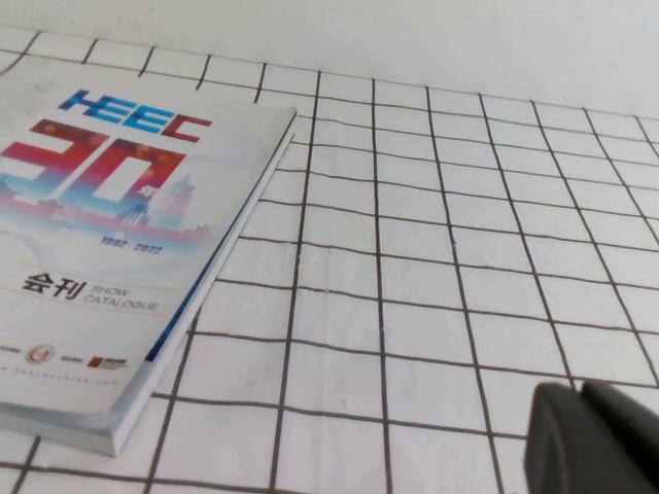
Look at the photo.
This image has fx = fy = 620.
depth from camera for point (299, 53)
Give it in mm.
569 millimetres.
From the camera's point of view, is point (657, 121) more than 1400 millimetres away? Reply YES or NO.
NO
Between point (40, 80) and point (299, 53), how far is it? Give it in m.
Looks like 0.220 metres.
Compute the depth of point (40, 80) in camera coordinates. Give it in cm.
Point (40, 80) sits about 47.0 centimetres away.
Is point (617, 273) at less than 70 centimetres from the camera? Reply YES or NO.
YES
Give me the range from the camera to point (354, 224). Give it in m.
I'd say 0.411 metres.
